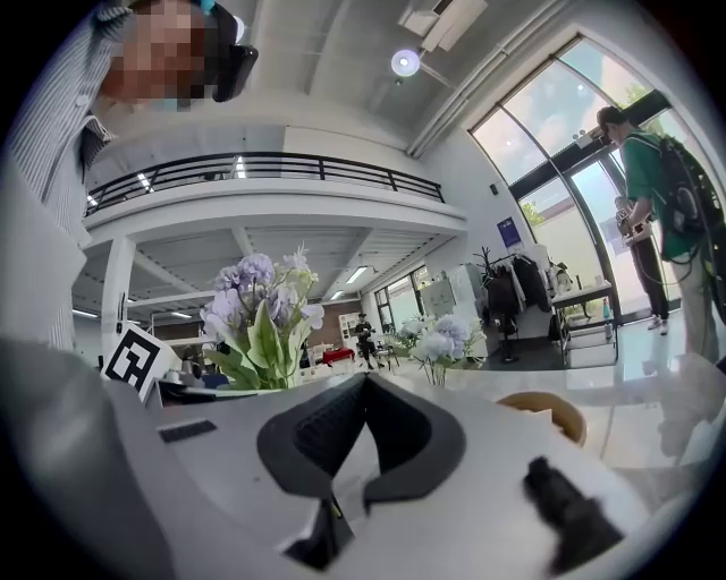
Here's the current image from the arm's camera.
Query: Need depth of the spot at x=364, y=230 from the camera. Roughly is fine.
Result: Close to 2.75 meters.
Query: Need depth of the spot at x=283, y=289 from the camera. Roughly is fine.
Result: Close to 0.19 meters.
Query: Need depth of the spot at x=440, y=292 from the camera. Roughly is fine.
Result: Close to 3.34 meters.
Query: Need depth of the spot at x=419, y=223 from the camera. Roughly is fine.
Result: Close to 2.48 meters.
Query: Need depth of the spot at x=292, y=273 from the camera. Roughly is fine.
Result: Close to 0.21 meters.
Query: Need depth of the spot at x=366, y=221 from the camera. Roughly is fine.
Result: Close to 2.21 meters.
